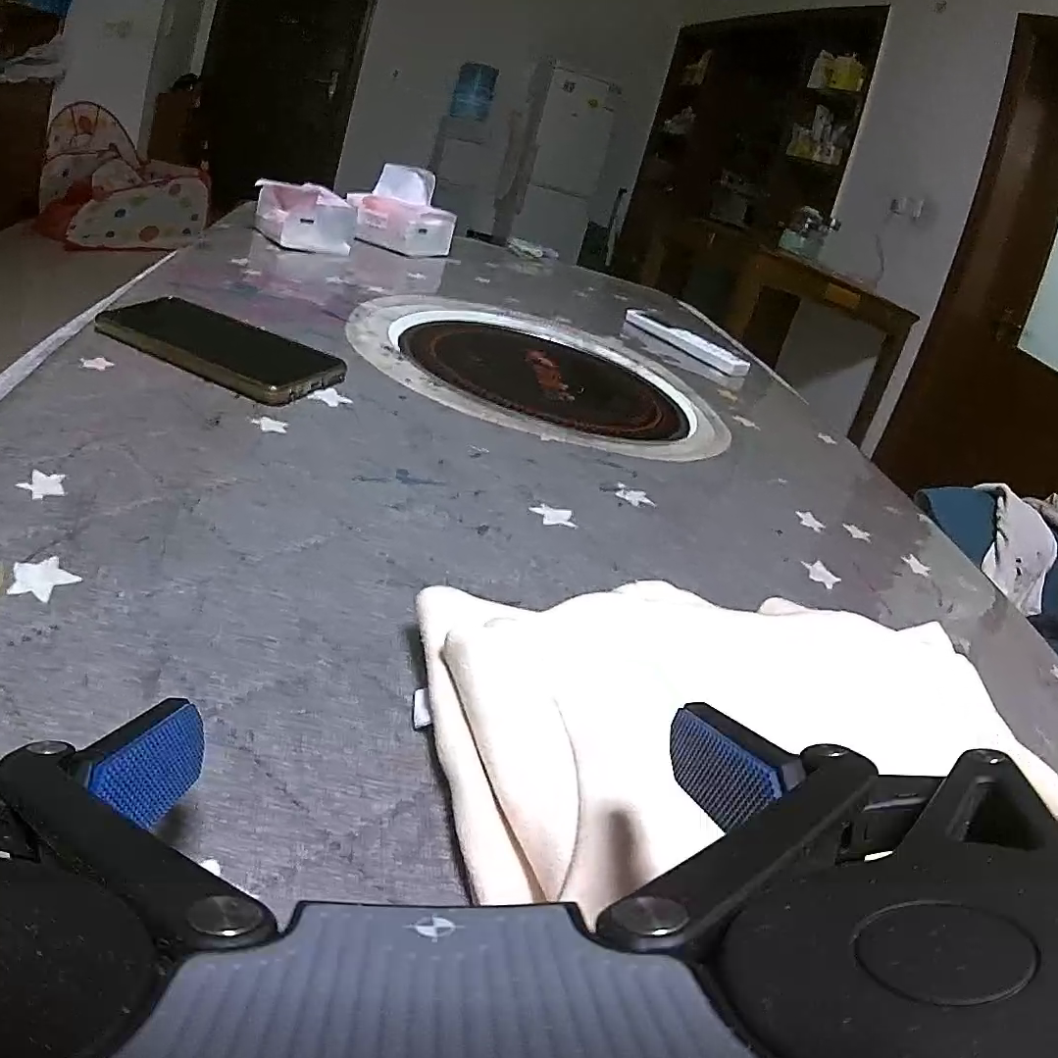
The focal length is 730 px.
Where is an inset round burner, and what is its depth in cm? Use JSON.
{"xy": [539, 377], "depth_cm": 56.3}
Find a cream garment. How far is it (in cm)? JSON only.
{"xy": [556, 709], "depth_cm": 21.1}
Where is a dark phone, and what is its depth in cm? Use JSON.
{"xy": [250, 360], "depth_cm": 41.4}
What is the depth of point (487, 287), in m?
0.797
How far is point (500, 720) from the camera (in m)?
0.204
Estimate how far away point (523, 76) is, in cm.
418.5
